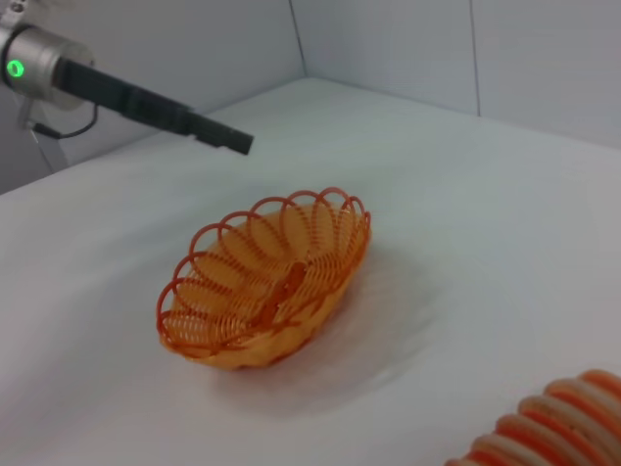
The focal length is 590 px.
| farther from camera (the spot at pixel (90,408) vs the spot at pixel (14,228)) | the spot at pixel (14,228) |
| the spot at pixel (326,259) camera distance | 18.9 inches |
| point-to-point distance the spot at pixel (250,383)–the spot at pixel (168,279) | 6.9 inches |
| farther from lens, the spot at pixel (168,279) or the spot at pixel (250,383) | the spot at pixel (168,279) |
